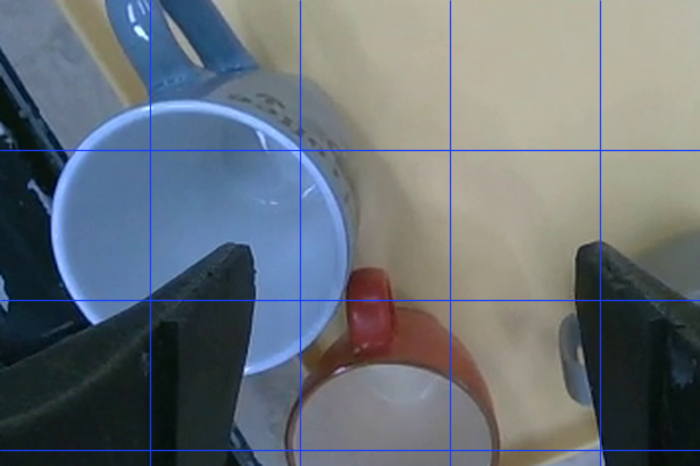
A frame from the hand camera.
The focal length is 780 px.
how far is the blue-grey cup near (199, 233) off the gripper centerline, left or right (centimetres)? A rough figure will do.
6 cm to the left
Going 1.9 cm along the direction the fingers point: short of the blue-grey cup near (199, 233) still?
yes
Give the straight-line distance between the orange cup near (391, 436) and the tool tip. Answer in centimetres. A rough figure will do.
11 cm
